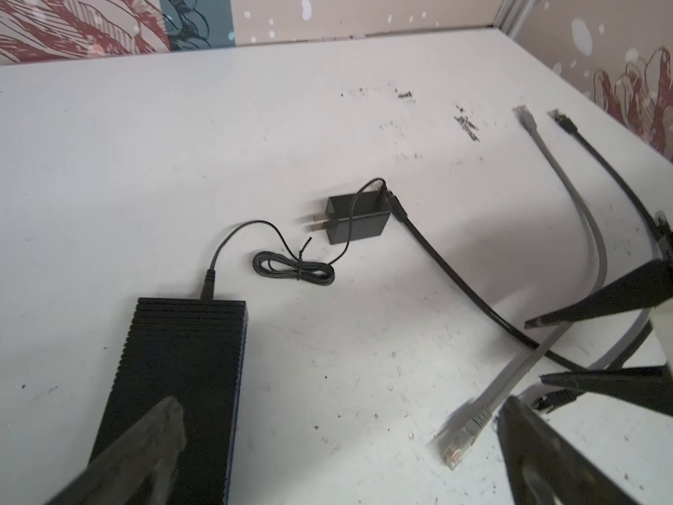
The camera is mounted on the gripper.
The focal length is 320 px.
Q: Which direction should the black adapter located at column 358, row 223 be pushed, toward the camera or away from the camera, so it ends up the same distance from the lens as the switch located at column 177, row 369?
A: toward the camera
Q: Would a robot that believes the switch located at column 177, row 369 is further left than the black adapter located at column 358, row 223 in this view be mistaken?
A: no
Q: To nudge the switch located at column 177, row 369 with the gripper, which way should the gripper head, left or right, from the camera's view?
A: left
